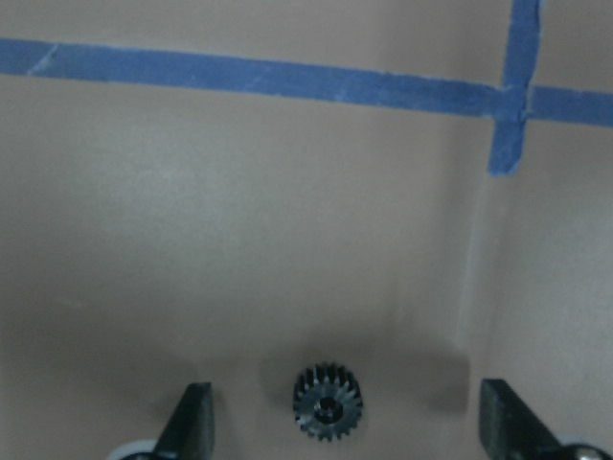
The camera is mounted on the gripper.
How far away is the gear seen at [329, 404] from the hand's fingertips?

about 21 millimetres

